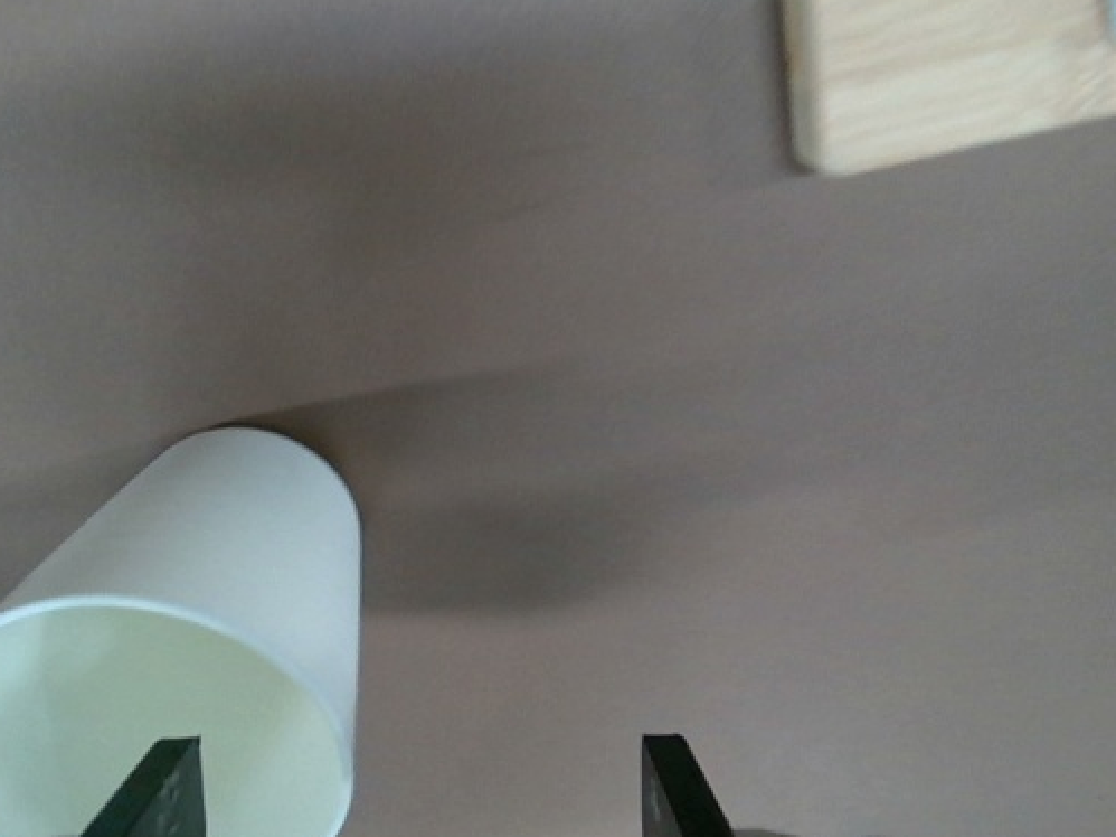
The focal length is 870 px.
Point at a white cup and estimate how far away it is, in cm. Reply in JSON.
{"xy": [195, 614], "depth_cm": 13.8}
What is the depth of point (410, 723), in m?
0.254
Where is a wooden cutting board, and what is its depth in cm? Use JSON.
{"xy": [947, 25], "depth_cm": 15.5}
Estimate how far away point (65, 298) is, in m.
0.195
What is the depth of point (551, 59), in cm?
17.1
